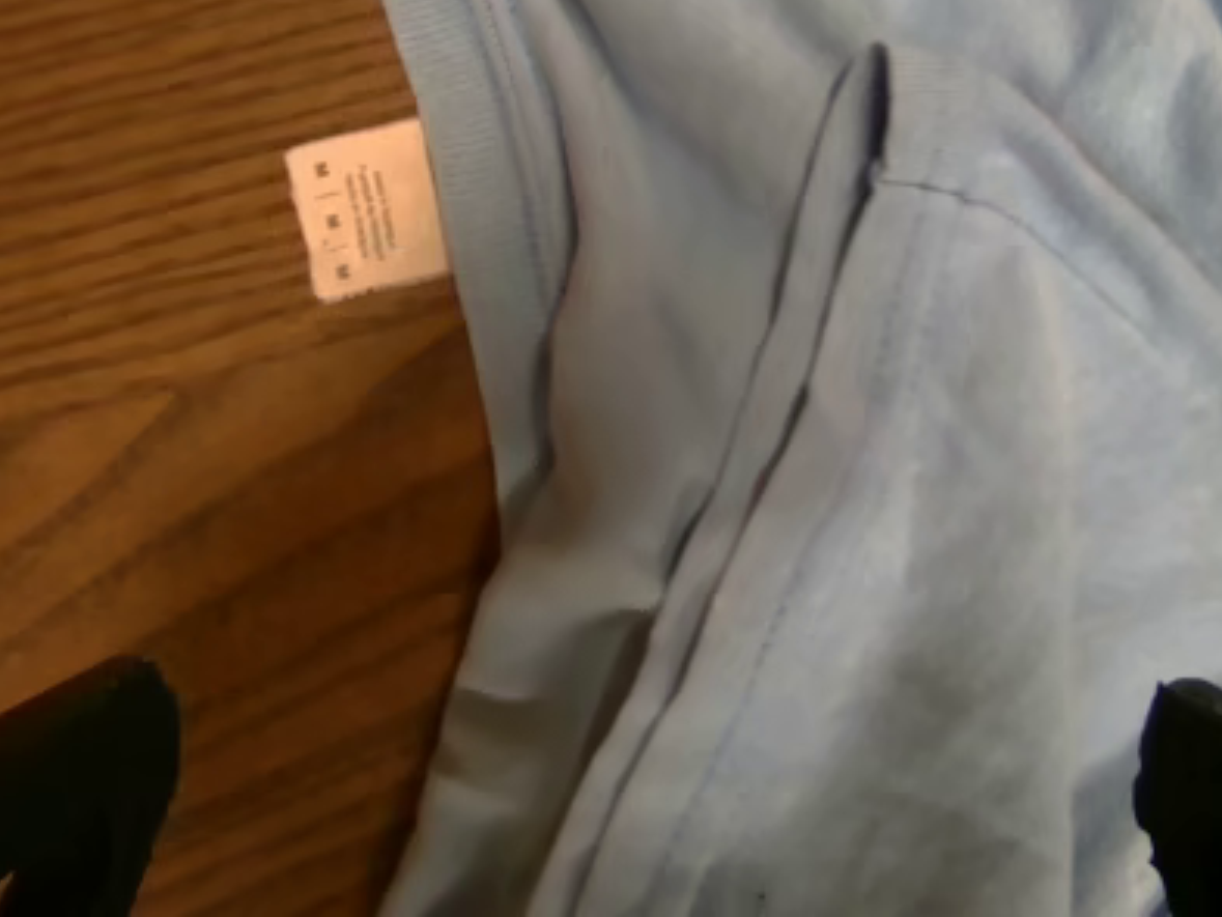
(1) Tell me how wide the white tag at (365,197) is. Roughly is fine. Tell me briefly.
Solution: I'd say 22 mm.
